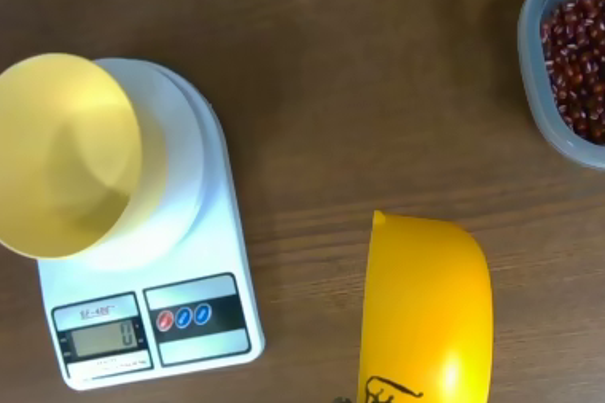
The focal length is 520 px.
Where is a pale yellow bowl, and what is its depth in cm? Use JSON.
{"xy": [51, 152], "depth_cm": 34.6}
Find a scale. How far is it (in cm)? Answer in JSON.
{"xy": [147, 298], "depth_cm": 35.3}
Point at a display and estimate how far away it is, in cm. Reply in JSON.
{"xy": [109, 338], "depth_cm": 36.0}
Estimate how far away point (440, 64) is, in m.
0.346
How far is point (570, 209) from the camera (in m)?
0.328
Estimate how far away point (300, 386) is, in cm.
35.4
